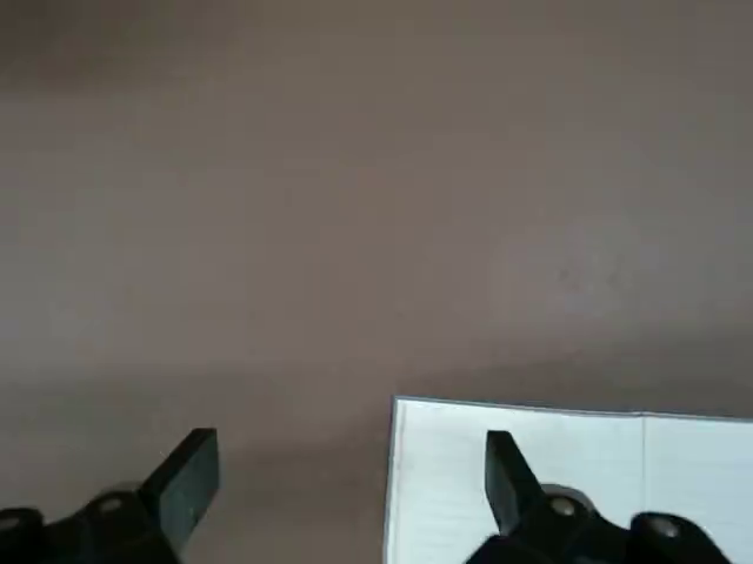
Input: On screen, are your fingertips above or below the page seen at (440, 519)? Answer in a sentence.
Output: In the shot, the fingertips are above the page seen at (440, 519).
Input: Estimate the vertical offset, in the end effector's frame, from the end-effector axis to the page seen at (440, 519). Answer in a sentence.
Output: The up/down move of the end effector in its own frame that lines it up with the page seen at (440, 519) is 9.5 centimetres down.
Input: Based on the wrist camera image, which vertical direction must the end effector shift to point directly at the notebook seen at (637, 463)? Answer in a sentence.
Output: Head down to aim at the notebook seen at (637, 463).
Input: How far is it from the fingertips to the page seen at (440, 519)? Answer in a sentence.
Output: It measures 14.0 centimetres.
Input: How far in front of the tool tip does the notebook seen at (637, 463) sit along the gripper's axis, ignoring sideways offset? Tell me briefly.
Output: Still 10.0 centimetres.
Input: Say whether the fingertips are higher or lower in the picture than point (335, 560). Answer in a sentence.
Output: The fingertips are higher in the picture.
